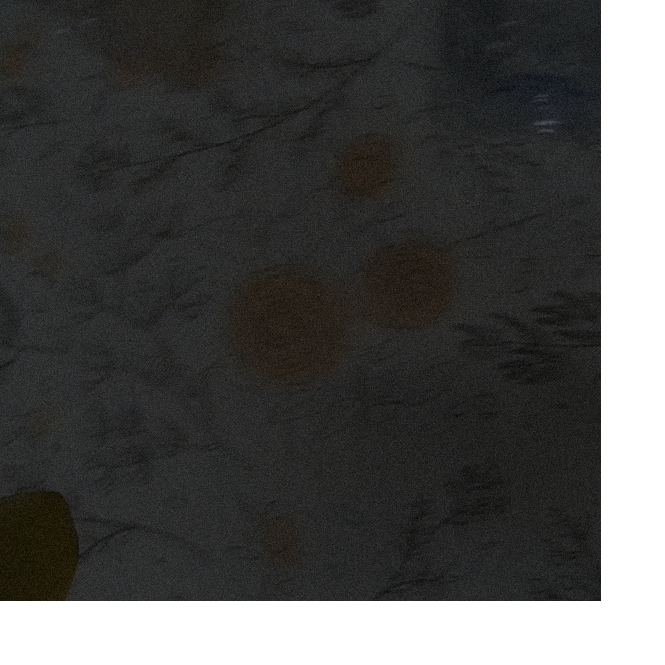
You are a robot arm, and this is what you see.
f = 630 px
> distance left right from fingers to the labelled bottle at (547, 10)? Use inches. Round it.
right: 2in
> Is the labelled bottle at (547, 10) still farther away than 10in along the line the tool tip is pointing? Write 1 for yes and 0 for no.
0
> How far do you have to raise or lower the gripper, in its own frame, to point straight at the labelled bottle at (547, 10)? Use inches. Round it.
up: 3in
